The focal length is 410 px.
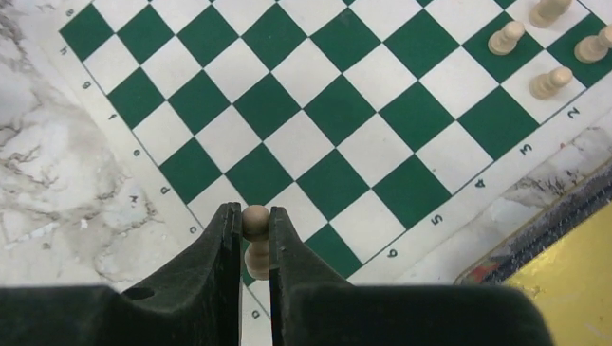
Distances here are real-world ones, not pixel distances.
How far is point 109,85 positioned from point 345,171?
0.198 meters

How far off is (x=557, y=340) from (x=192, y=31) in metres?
0.326

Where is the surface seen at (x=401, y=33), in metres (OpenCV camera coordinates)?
(0.067, -0.098, 0.293)

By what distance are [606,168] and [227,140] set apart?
0.245m

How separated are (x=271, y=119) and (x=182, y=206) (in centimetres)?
9.2

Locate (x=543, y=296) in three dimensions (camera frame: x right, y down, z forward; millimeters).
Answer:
(147, 77, 269)

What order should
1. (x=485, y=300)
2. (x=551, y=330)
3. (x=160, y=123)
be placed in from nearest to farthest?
(x=485, y=300)
(x=551, y=330)
(x=160, y=123)

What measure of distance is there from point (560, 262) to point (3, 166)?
1.369ft

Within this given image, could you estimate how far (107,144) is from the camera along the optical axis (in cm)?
31.2

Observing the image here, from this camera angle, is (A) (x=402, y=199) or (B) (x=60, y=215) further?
(B) (x=60, y=215)

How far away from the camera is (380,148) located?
0.288 meters

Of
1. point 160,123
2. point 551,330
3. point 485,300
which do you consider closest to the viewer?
point 485,300

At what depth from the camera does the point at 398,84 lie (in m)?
0.290

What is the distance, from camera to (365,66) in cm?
29.4

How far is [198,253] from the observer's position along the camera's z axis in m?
0.096

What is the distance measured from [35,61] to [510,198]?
1.246 feet

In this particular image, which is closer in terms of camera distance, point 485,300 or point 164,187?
point 485,300

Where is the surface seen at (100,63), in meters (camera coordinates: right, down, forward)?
(-0.166, -0.088, 0.317)

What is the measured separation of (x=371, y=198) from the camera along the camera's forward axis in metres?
0.286

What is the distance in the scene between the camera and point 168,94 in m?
0.308

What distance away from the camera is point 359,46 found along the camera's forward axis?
0.969ft

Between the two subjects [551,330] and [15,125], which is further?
[15,125]

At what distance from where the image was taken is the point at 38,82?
0.323 m
